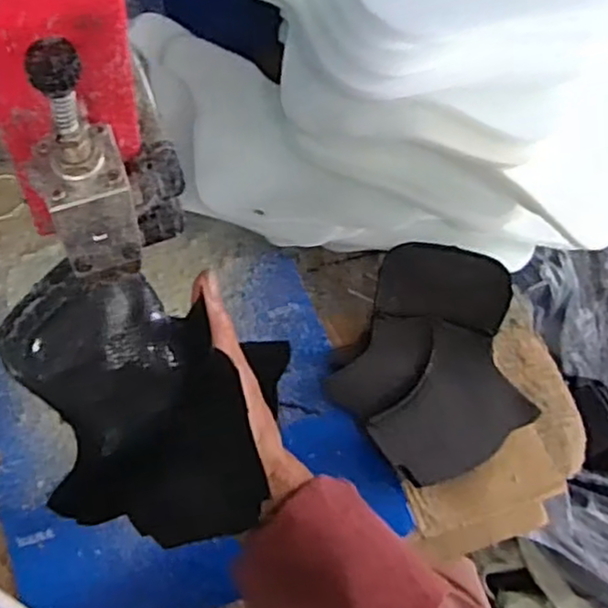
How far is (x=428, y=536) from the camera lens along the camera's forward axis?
55.3cm

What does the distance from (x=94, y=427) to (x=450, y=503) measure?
0.986 feet

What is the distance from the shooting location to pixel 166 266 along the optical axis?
1.986 feet

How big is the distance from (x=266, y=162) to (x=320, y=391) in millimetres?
196

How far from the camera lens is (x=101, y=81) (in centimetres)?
26.9

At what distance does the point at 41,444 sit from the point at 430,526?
0.310m

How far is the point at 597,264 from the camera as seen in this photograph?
94.7cm

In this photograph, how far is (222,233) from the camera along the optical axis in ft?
2.087

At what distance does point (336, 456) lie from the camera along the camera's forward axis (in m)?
0.565

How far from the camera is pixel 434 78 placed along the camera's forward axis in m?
0.486

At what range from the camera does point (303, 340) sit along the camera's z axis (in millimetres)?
599

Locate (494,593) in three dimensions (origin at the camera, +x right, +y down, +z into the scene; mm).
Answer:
(248, 395, 991)

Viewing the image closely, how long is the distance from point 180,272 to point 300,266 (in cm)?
10.6

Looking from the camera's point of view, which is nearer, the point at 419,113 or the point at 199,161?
the point at 419,113

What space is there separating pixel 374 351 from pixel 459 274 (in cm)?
9.0

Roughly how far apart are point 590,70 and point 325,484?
34.8 centimetres

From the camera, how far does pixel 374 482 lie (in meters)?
0.563

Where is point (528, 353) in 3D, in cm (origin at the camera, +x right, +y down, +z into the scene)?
(18.4, 4.5, 64.2)

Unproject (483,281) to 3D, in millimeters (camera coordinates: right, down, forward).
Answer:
(137, -16, 596)

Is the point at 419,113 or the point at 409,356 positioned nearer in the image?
the point at 419,113
